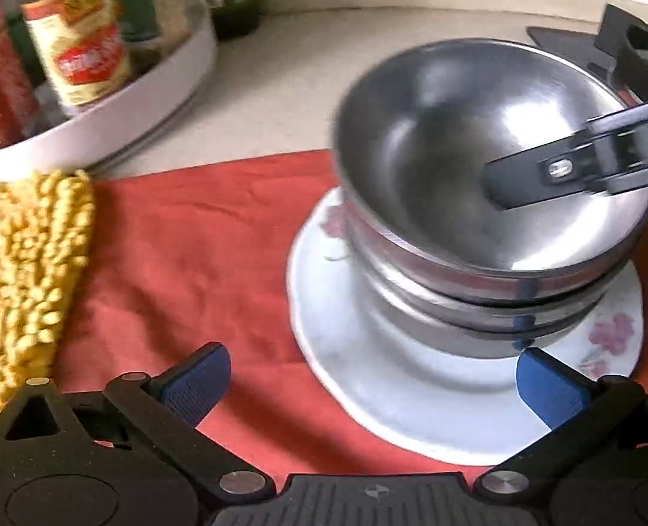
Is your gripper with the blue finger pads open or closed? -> It is open, with a wide gap between the blue finger pads.
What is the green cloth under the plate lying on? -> The cloth under the plate is red, not green, and it is lying on a light-coloured surface.
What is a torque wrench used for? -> A torque wrench is used to tighten a bolt or nut to a set amount of torque.
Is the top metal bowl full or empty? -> The top metal bowl is empty.
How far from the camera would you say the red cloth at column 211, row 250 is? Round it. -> 27 cm.
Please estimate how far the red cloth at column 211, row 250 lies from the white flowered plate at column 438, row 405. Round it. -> 16 cm.
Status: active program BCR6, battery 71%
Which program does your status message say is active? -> The active program is BCR6.
